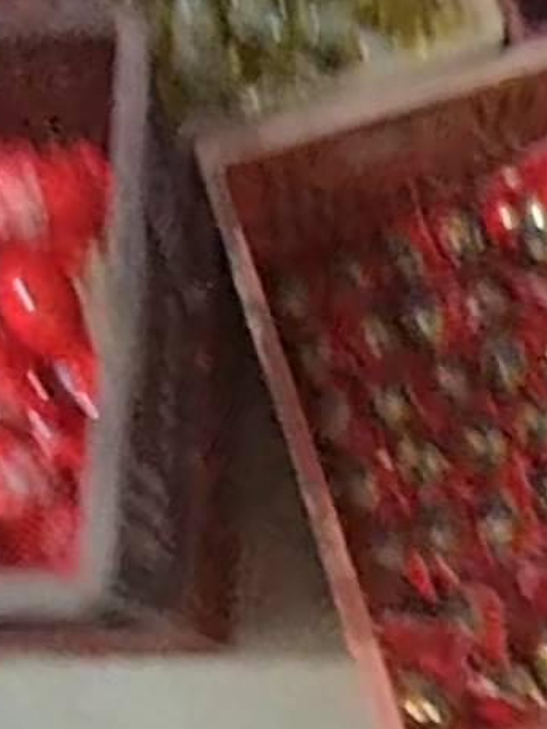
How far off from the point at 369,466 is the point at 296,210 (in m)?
0.23

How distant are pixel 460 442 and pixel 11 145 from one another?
0.45 meters

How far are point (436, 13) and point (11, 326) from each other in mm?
460

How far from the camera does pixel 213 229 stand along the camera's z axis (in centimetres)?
77.9

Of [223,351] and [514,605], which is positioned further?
[514,605]

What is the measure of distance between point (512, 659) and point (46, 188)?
51.7cm

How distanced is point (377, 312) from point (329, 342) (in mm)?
51

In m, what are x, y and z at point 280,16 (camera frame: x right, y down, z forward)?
(0.006, -0.303, 0.958)

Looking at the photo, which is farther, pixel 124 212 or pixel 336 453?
pixel 336 453

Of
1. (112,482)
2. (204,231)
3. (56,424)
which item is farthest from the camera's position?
(204,231)

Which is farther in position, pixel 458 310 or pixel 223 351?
pixel 458 310

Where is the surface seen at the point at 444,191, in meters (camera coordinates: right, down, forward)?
(0.152, -0.155, 0.981)

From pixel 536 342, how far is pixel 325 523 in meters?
0.32

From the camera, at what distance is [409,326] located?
96.3 cm

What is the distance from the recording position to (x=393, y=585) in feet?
2.98

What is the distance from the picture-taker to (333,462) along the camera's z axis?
0.93m

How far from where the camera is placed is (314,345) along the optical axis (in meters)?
0.95

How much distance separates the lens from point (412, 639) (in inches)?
35.32

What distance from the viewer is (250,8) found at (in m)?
0.96

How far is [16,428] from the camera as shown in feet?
2.23

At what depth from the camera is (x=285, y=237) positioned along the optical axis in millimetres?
962

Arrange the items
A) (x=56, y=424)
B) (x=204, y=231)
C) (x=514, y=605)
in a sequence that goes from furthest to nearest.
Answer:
(x=514, y=605)
(x=204, y=231)
(x=56, y=424)

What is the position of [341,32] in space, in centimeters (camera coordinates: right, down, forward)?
(5.8, -28.8, 95.2)
